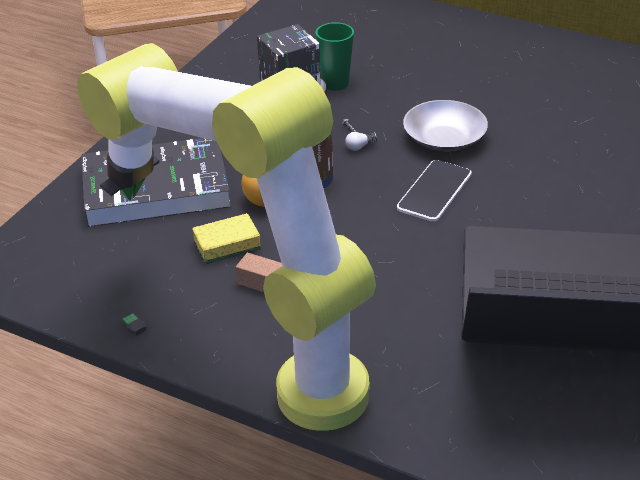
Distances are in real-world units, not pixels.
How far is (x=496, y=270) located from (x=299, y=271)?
1.417 feet

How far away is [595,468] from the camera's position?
4.414ft

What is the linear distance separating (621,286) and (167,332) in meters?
0.640

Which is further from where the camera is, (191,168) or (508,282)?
(191,168)

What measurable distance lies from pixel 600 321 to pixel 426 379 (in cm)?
24.0

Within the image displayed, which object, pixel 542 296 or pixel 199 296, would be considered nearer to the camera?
pixel 542 296

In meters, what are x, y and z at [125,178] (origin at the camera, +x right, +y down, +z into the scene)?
(-0.262, -0.083, 1.503)

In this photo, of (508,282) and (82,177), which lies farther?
(82,177)

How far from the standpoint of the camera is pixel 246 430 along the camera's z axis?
8.112ft

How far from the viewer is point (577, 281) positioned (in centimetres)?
158.3

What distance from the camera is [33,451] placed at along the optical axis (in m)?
2.441

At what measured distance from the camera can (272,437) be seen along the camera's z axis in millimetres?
2455

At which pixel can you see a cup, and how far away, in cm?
(335, 54), 195.1 cm

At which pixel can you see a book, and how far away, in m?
(165, 190), 1.737 m

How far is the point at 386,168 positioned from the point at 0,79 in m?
2.185

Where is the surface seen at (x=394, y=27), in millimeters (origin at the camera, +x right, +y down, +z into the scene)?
(146, -415, 2178)

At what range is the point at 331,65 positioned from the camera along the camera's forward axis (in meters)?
1.969

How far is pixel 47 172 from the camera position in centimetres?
323.5

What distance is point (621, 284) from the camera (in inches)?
62.10
